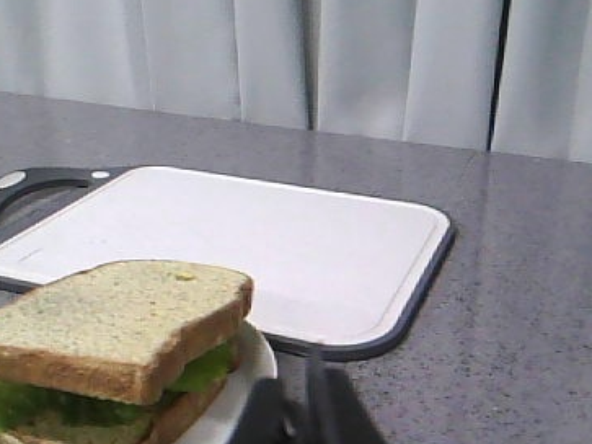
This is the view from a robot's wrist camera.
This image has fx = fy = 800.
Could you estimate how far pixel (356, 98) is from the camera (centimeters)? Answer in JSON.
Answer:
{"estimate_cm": 86.9}
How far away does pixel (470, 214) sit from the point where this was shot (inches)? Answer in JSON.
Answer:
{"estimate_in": 26.6}
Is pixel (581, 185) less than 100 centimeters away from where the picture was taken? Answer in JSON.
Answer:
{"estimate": true}
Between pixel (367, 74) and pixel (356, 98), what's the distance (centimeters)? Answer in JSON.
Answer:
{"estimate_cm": 2.9}
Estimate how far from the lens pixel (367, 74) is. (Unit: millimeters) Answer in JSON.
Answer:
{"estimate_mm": 857}
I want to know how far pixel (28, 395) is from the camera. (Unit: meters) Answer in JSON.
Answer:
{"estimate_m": 0.388}
